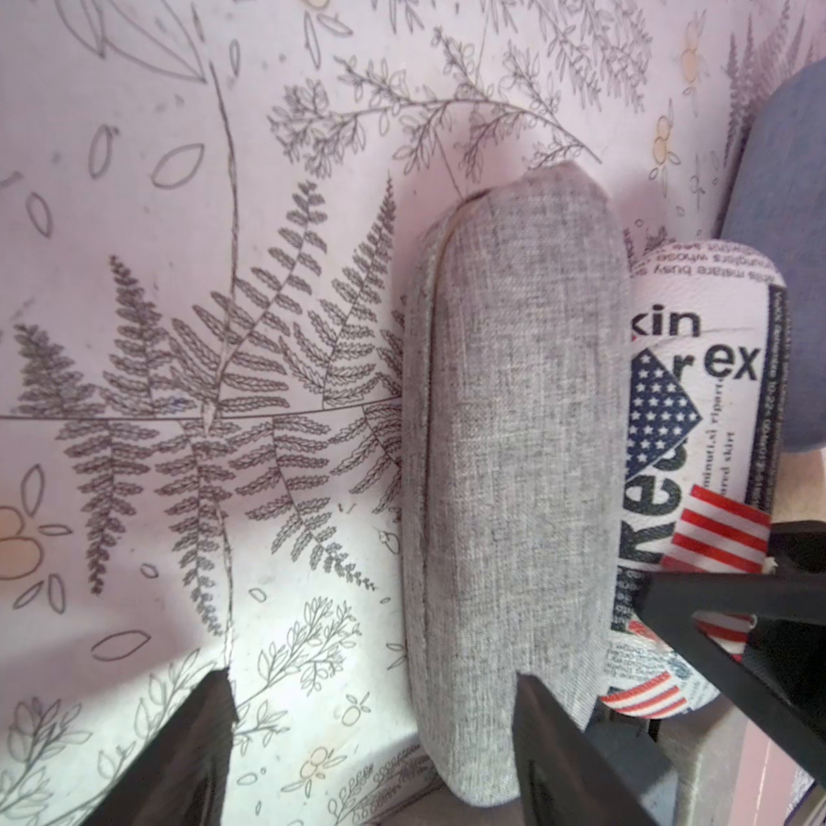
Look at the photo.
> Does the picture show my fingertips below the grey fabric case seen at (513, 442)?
Yes.
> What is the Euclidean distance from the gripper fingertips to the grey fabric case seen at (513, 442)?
The fingertips are 5.8 cm from the grey fabric case seen at (513, 442).
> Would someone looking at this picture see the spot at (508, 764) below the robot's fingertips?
Yes.
